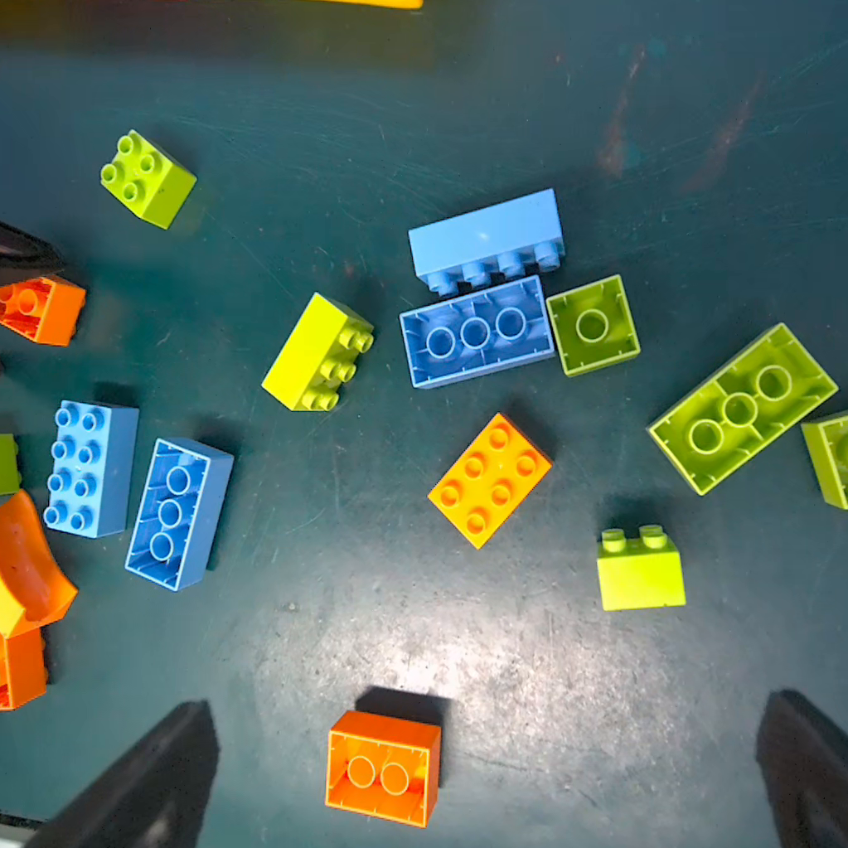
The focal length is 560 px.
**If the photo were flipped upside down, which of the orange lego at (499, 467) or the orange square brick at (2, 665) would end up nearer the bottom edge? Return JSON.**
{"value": "the orange lego"}

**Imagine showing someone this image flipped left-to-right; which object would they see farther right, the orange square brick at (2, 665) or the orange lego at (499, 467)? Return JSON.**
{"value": "the orange square brick"}

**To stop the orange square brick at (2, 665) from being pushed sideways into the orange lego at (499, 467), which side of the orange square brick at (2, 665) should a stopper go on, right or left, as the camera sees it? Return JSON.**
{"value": "right"}

